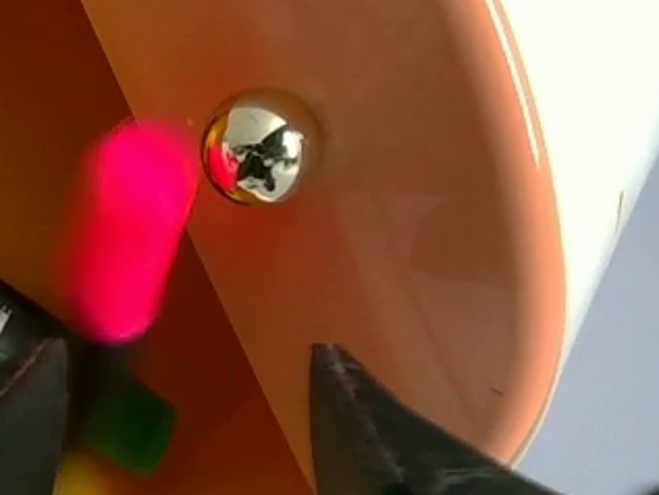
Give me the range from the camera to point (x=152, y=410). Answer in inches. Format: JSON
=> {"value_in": 9.6}
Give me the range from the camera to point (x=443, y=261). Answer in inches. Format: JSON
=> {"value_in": 6.3}
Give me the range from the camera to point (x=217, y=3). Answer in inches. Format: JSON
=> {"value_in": 6.0}
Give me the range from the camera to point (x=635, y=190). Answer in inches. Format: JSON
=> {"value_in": 8.9}
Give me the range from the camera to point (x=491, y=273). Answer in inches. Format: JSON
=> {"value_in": 6.2}
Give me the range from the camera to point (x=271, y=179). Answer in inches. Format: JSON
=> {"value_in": 6.0}
